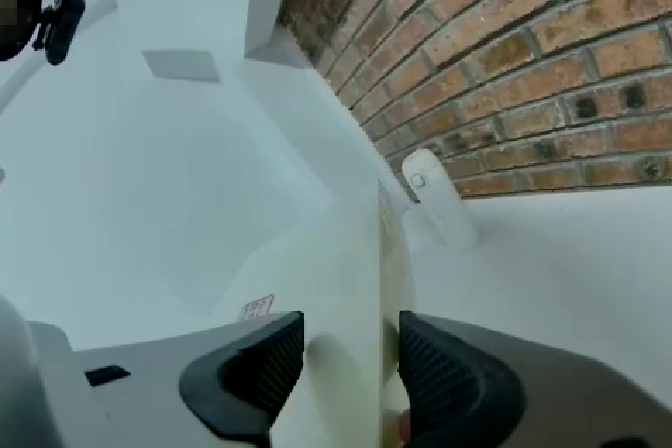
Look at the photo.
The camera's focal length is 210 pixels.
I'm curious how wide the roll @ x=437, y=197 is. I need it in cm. It's about 6.7 centimetres across.
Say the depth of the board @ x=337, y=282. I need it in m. Maybe 0.139 metres.
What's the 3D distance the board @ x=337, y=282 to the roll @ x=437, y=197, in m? The distance is about 0.268 metres.
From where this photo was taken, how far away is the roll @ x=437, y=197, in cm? About 34.5 centimetres.
